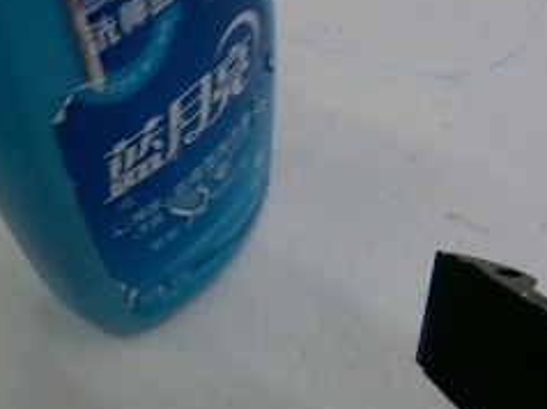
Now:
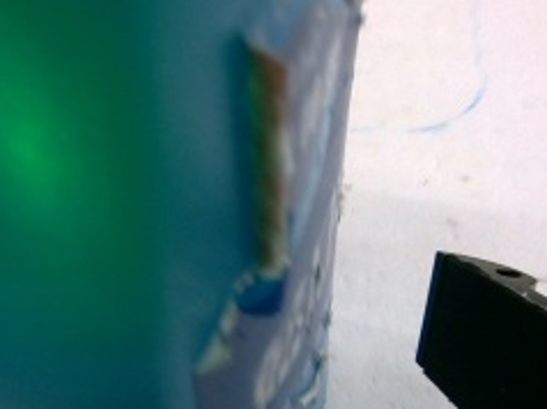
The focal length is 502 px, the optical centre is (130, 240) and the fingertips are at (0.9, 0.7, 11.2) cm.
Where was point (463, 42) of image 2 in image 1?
[529, 2]
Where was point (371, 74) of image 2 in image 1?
[423, 14]
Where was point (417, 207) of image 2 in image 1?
[391, 140]
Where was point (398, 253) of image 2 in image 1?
[353, 171]
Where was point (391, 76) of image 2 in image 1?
[441, 21]
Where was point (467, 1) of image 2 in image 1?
out of view
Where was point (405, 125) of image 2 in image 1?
[425, 69]
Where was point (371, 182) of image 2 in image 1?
[367, 111]
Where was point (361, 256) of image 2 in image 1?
[324, 167]
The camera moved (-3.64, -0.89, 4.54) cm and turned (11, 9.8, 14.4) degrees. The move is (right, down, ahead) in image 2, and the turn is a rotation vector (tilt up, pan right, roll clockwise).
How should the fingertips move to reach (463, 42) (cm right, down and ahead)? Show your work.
Same point in image 1: (529, 2)
Lens distortion: small
With the camera's turn undone = (529, 2) rotated by (-11, -9.8, -14.4) degrees = (336, 62)
Disparity in x = 336 - 463 = -127 px
Pixels from centre = 336 - 130 = 206 px
Depth = (focal length * move right - pixels from centre * move ahead) / disparity = (502 * (-3.64) - 206 * 4.54) / (-127) = (-1827.28 - 935.24) / (-127) = -2762.52 / (-127) = 21.8 cm
Right of the camera ~ 14.7 cm
Down from the camera ~ -8.7 cm
Offset = (right, down, depth) - fingertips = (14.7, -8.7, 21.8) - (0.9, 0.7, 11.2) = (13.8, -9.4, 10.6) cm
Is that point where the fingertips would close? no
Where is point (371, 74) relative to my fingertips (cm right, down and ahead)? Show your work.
Same point in image 1: (423, 14)
Lens distortion: small
With the camera's turn undone = (423, 14) rotated by (-11, -9.8, -14.4) degrees = (259, 86)
Disparity in x = 259 - 371 = -112 px
Pixels from centre = 259 - 130 = 129 px
Depth = (focal length * move right - pixels from centre * move ahead) / disparity = (502 * (-3.64) - 129 * 4.54) / (-112) = (-1827.28 - 585.66) / (-112) = -2412.94 / (-112) = 21.5 cm
Right of the camera = (x - centre x) * depth / focal length = (371 - 130) * 21.5 / 502 = 10.3 cm
Down from the camera = (y - centre y) * depth / focal length = (74 - 240) * 21.5 / 502 = -7.1 cm
Offset = (right, down, depth) - fingertips = (10.3, -7.1, 21.5) - (0.9, 0.7, 11.2) = (9.4, -7.8, 10.3) cm
Is that point where the fingertips would close? no
